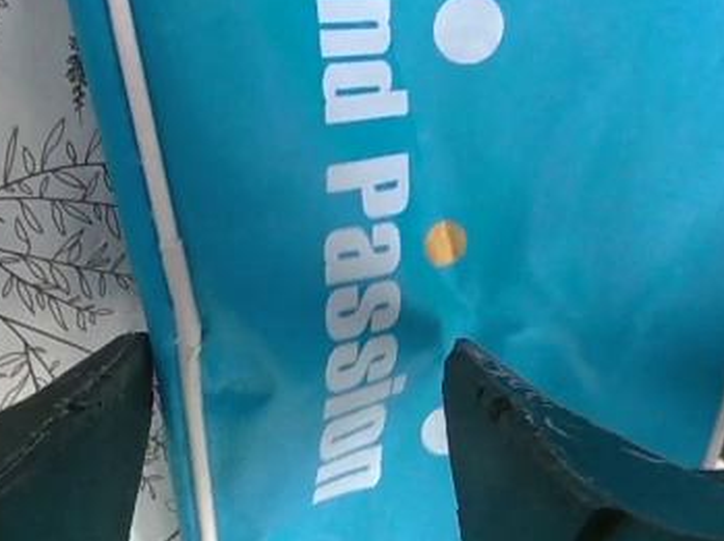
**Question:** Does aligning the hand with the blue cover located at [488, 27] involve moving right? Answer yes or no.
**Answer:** Yes

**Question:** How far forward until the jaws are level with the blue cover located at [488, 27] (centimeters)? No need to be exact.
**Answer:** 3 cm

